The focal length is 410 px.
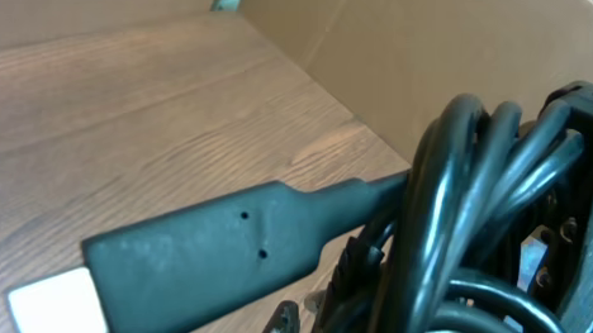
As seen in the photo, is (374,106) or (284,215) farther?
(374,106)

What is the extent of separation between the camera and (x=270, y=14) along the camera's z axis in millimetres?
912

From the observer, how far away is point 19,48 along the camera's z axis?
0.618m

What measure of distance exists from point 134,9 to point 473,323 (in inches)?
31.56

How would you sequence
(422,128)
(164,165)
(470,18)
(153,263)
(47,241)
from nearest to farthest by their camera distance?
(153,263)
(47,241)
(164,165)
(470,18)
(422,128)

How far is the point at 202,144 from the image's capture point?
652mm

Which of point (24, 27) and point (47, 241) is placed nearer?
point (47, 241)

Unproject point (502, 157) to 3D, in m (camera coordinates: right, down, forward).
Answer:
(0.042, -0.002, 0.081)

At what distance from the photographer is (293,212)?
8.1 cm

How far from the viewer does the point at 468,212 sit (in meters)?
0.072

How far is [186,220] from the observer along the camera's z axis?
0.075 meters

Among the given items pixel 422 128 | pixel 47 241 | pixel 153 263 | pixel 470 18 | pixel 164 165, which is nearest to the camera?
pixel 153 263

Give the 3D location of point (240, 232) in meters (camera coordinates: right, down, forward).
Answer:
(-0.010, 0.012, 0.077)

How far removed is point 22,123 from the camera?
543 millimetres

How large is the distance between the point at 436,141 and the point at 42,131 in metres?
0.586

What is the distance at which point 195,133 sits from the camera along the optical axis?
660 mm

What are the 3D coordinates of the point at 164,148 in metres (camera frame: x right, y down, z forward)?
(-0.191, -0.025, 0.613)

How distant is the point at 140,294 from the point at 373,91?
820 mm

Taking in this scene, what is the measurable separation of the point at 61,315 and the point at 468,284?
0.233 ft

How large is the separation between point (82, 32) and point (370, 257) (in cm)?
74.3

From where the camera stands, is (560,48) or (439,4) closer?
(560,48)

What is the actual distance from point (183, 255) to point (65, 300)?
0.019 metres

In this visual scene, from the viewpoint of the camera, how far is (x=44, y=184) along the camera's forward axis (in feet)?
1.651
